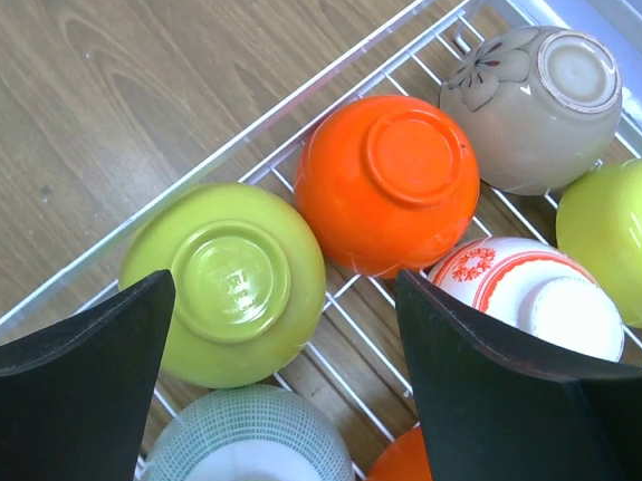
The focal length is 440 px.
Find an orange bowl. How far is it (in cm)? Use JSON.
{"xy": [387, 184], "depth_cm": 21.6}
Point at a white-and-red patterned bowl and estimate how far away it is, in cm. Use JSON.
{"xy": [516, 279], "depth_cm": 22.5}
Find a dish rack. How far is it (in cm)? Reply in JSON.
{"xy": [350, 371], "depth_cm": 29.2}
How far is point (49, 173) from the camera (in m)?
0.298
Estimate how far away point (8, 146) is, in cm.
29.9
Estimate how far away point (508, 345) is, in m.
0.083
